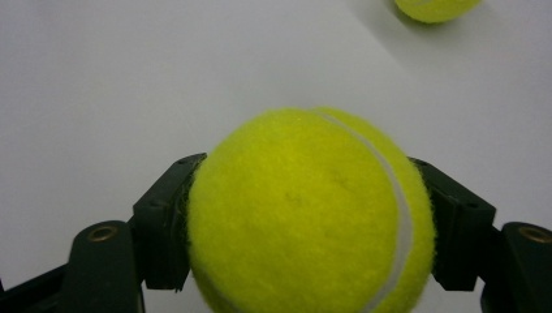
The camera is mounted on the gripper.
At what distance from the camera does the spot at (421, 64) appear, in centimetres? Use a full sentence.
The depth of the spot at (421, 64) is 19.6 cm.

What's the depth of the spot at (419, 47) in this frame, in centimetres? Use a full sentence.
The spot at (419, 47) lies at roughly 20.1 cm from the camera.

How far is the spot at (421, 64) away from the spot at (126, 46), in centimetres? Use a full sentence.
The spot at (126, 46) lies at a distance from the spot at (421, 64) of about 20.5 cm.

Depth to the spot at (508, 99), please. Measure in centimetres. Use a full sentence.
From where the picture was taken, the spot at (508, 99) is about 18.9 cm away.

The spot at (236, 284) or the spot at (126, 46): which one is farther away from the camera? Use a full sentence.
Between the spot at (236, 284) and the spot at (126, 46), the object deeper in the scene is the spot at (126, 46).

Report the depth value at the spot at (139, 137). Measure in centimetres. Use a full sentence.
The estimated depth of the spot at (139, 137) from the camera is 17.1 cm.

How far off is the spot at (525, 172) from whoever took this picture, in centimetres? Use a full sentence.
Along the camera's viewing axis, the spot at (525, 172) is 17.2 cm out.

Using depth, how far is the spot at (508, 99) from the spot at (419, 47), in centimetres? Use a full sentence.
The direct distance between the spot at (508, 99) and the spot at (419, 47) works out to 6.8 cm.

